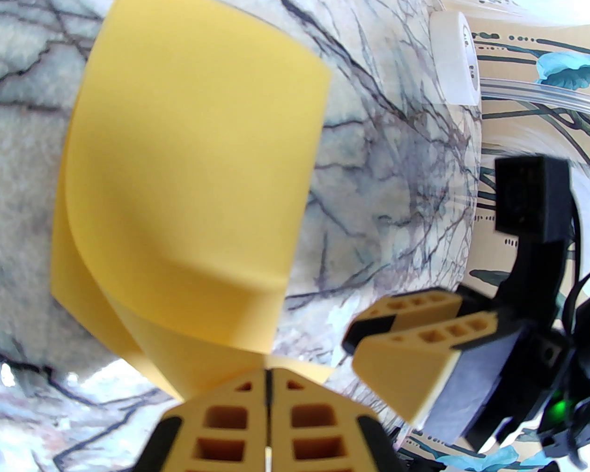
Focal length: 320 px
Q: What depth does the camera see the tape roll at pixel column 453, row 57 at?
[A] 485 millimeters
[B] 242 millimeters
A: [B]
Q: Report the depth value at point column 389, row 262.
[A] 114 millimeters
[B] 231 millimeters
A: [B]
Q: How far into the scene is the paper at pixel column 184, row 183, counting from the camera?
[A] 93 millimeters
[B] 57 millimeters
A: [A]
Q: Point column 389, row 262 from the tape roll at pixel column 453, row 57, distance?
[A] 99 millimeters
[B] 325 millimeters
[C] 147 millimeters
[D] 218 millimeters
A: [D]
